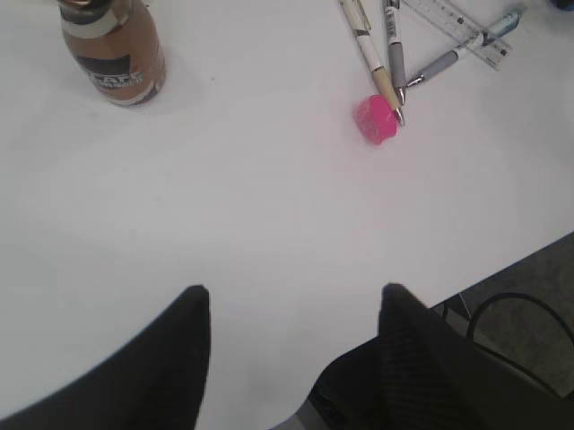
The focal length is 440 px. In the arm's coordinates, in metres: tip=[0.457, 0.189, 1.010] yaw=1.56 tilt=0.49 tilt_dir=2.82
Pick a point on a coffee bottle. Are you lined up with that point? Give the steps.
Coffee bottle: at (110, 35)
Going straight down, the gripper lands at: (244, 265)
Gap right in the picture: about -0.085 m
Gap up in the picture: about 0.138 m
Picture right, in the arm's axes = (cos(yaw), sin(yaw)) = (cos(1.56), sin(1.56)) = (0.011, 1.000)
Picture up, in the arm's axes = (-sin(yaw), cos(yaw)) = (-1.000, 0.011)
Move = gap right * picture right + gap up * picture up = -0.085 * (0.011, 1.000) + 0.138 * (-1.000, 0.011) = (-0.139, -0.083) m
Goal = tip + move = (0.457, 0.189) + (-0.139, -0.083) = (0.318, 0.106) m
Length of the move = sqrt((-0.139)^2 + (-0.083)^2) = 0.162 m
Lined up (within 0.02 m)? 0.162 >= 0.02, so no
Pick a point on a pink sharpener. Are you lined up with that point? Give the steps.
Pink sharpener: at (373, 116)
Going straight down, the gripper lands at: (244, 265)
Gap right in the picture: about 0.101 m
Gap up in the picture: about 0.122 m
Picture right, in the arm's axes = (cos(yaw), sin(yaw)) = (cos(1.56), sin(1.56)) = (0.011, 1.000)
Picture up, in the arm's axes = (-sin(yaw), cos(yaw)) = (-1.000, 0.011)
Move = gap right * picture right + gap up * picture up = 0.101 * (0.011, 1.000) + 0.122 * (-1.000, 0.011) = (-0.121, 0.102) m
Goal = tip + move = (0.457, 0.189) + (-0.121, 0.102) = (0.336, 0.291) m
Length of the move = sqrt((-0.121)^2 + 0.102^2) = 0.158 m
Lined up (within 0.02 m)? 0.158 >= 0.02, so no
